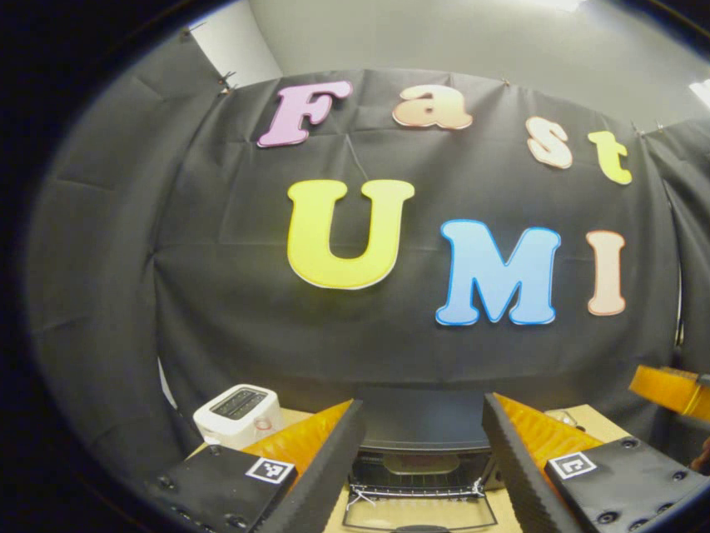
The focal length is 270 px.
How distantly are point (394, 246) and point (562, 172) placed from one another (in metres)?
0.608

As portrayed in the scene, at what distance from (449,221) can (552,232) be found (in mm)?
312

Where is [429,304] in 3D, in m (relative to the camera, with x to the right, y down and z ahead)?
(0.191, 0.112, 0.665)

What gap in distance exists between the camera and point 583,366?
0.570m

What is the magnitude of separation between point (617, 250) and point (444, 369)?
2.414ft

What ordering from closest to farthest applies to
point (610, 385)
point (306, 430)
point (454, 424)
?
point (306, 430) → point (454, 424) → point (610, 385)

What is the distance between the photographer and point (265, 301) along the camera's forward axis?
2.372 feet

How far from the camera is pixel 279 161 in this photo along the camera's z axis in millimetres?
737

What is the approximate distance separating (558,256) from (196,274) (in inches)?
43.78

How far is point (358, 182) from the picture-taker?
2.311 feet

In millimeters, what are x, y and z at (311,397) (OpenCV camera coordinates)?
(-152, 438, 709)

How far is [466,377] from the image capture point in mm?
639

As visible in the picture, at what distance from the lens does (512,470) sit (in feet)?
0.191

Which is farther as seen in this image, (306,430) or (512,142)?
(512,142)

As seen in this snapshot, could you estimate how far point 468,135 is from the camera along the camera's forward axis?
2.155 feet

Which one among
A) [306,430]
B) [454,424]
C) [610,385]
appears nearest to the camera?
[306,430]

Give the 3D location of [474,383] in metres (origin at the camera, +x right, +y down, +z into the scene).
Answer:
(0.328, 0.382, 0.634)

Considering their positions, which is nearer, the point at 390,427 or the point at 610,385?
the point at 390,427

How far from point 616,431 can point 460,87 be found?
1.365 metres

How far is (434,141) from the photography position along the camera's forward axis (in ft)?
2.212

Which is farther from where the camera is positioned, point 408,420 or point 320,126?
point 320,126

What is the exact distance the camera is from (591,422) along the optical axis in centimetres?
42.0

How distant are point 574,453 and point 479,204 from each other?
71.5 centimetres
